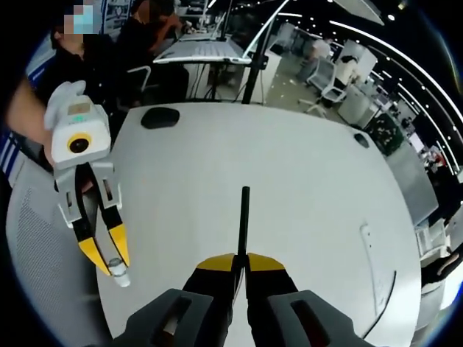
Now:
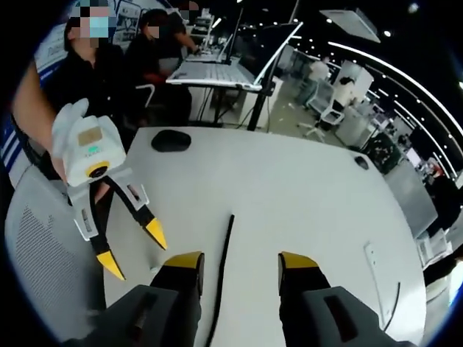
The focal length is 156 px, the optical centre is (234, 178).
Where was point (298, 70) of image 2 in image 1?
[299, 48]
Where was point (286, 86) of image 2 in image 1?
[286, 63]
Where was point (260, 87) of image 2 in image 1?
[249, 60]
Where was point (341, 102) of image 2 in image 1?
[343, 79]
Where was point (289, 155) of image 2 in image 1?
[283, 129]
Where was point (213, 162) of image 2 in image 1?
[202, 136]
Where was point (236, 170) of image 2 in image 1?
[225, 143]
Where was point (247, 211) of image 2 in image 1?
[234, 185]
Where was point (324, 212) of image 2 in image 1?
[318, 188]
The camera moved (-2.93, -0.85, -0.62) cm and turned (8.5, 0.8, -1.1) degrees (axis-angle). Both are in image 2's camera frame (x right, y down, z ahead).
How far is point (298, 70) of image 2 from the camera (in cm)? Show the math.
In image 1: (299, 48)
Lens distortion: too large to triangulate
Depth ≈ 360.6 cm
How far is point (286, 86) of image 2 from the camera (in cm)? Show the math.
In image 1: (286, 63)
Lens distortion: too large to triangulate
Depth ≈ 380.9 cm
